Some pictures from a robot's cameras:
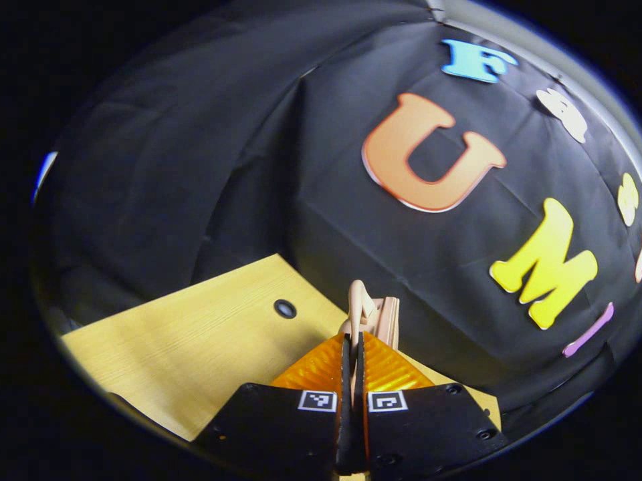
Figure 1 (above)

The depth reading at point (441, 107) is 338 mm.
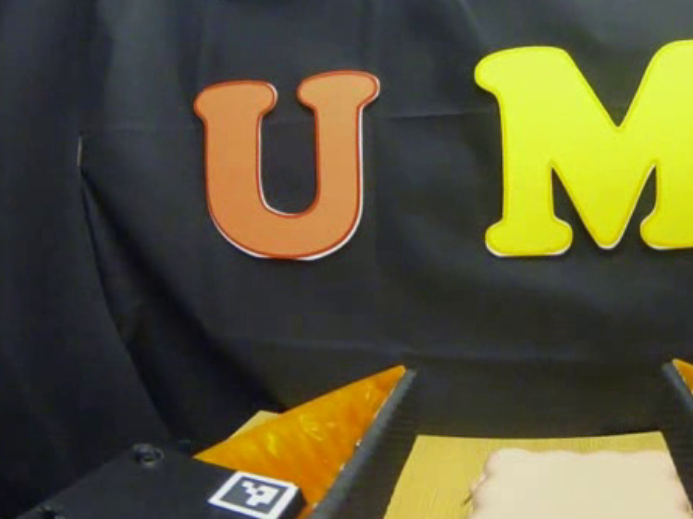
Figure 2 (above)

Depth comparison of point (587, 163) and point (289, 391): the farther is point (289, 391).
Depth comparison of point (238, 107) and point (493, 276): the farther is point (238, 107).
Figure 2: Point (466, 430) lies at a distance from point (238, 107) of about 616 mm.
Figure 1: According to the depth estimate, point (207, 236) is 544 mm from the camera.
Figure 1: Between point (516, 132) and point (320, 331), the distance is 701 mm.
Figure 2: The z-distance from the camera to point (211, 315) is 779 mm.
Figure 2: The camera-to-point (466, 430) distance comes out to 679 mm.
